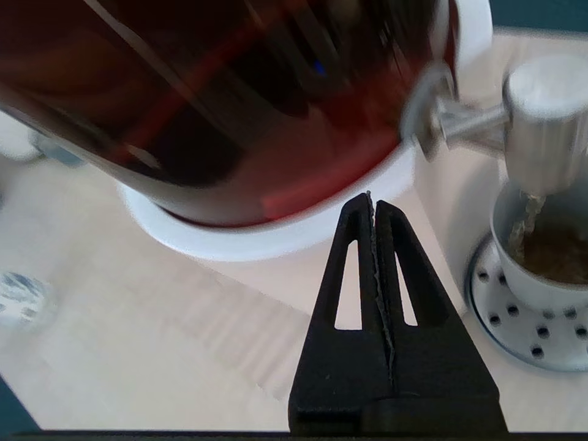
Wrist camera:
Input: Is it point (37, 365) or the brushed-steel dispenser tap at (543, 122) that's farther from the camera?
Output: Looks like point (37, 365).
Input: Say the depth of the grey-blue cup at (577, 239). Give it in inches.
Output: 9.9 in, roughly.
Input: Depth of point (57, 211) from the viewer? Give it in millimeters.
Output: I'd say 684 mm.
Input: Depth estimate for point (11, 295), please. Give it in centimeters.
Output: It's 53.4 cm away.
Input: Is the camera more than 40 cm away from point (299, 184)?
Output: Nope
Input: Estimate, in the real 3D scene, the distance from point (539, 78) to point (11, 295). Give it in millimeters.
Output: Just about 616 mm.
